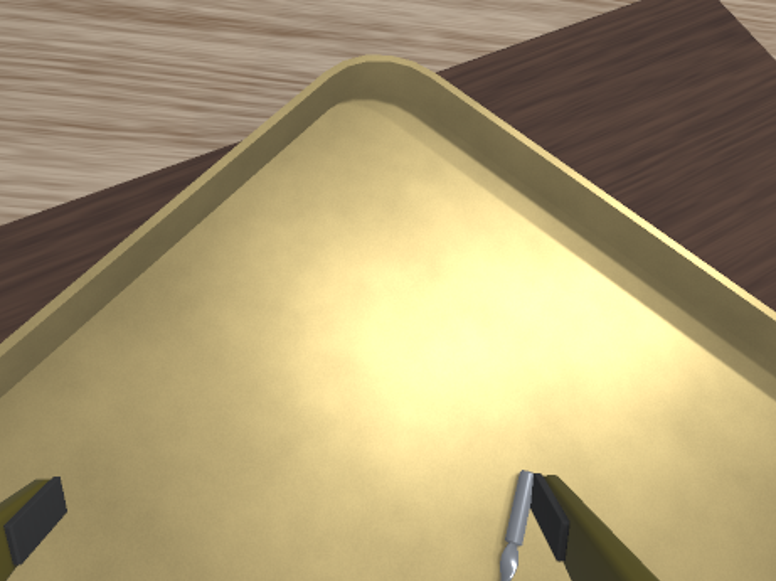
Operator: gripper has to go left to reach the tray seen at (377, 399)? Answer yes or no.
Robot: no
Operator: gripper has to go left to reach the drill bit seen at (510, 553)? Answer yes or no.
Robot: no
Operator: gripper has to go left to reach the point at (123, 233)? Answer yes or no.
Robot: yes
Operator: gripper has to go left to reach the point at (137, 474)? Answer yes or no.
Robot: yes
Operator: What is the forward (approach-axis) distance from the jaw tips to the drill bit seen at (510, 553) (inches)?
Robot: 2.7 inches
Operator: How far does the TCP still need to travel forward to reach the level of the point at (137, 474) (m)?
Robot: 0.075 meters
